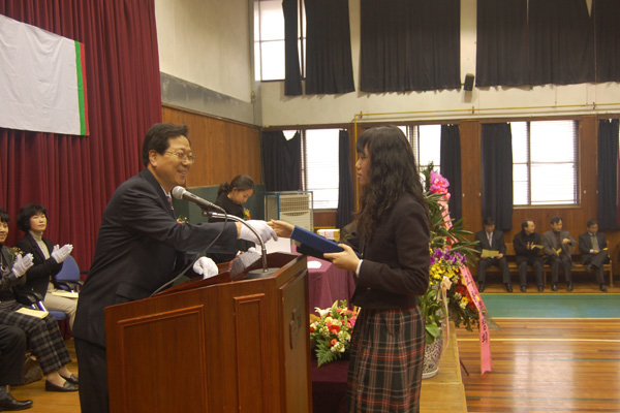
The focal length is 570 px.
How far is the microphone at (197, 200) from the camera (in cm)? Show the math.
Opposite edges: (173, 188), (221, 213)
Real size parallel to the image plane ≈ 17.2 cm
Size in the image = √((221 − 173)² + (213 − 188)²) = 54 px
Distance = focal length × real size ÷ size in the image = 570 × 17.2 ÷ 54 = 181.6 cm
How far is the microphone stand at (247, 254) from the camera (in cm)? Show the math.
Opposite edges: (227, 213), (253, 278)
Real size parallel to the image plane ≈ 21.9 cm
Size in the image = √((253 − 227)² + (278 − 213)²) = 70 px
Distance = focal length × real size ÷ size in the image = 570 × 21.9 ÷ 70 = 178.3 cm
